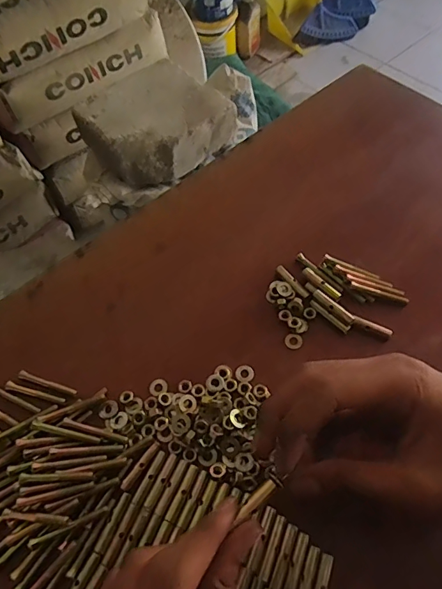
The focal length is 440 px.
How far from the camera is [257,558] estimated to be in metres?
0.26

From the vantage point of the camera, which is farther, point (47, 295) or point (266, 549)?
point (47, 295)

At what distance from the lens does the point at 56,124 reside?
3.147 ft

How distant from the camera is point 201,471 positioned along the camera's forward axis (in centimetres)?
29.3

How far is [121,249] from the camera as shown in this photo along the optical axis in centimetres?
39.4

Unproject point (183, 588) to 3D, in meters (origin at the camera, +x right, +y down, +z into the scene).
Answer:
(-0.016, 0.126, 0.188)

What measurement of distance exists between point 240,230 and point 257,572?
0.872 ft

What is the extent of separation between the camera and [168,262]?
38.5 cm

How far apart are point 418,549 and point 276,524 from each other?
8.5 centimetres

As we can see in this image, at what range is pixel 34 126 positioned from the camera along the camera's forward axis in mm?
936

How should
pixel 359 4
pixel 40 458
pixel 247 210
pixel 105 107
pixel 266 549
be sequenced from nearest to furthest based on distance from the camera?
pixel 266 549 → pixel 40 458 → pixel 247 210 → pixel 105 107 → pixel 359 4

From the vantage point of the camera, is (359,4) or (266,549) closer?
(266,549)

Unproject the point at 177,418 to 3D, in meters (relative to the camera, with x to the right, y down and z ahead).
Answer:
(-0.031, 0.088, 0.312)

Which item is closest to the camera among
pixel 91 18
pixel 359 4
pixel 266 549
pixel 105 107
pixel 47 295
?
pixel 266 549

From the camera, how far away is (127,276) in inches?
14.94

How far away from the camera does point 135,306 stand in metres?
0.36

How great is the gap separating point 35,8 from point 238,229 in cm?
67.3

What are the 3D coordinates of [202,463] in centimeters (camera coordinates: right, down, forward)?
(-1.2, 11.5, 29.7)

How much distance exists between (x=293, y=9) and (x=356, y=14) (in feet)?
0.84

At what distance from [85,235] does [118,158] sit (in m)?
0.51

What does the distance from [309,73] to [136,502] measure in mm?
1869

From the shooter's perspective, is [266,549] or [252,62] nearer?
[266,549]

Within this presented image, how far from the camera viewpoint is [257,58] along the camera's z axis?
174.2 cm
